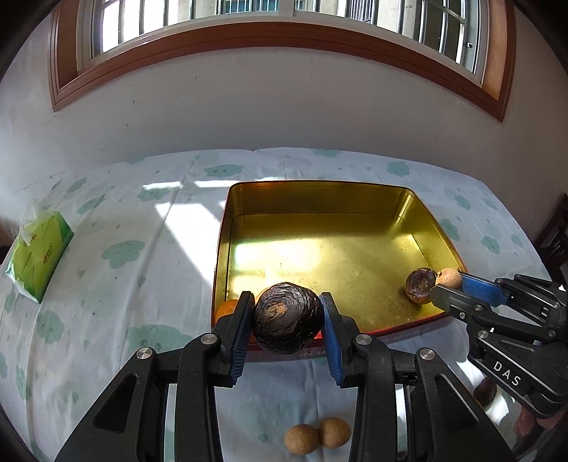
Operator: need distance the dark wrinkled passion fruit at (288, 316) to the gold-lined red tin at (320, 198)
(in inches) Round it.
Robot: Roughly 8 inches in a straight line.
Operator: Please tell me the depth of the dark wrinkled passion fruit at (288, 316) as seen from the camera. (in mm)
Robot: About 96 millimeters from the camera.
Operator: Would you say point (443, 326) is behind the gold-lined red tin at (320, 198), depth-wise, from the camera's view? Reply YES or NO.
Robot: NO
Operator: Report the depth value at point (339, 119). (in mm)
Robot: Estimated at 477 millimeters.
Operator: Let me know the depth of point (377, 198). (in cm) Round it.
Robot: Looks like 27 centimeters.
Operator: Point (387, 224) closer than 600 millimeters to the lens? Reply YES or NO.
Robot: YES
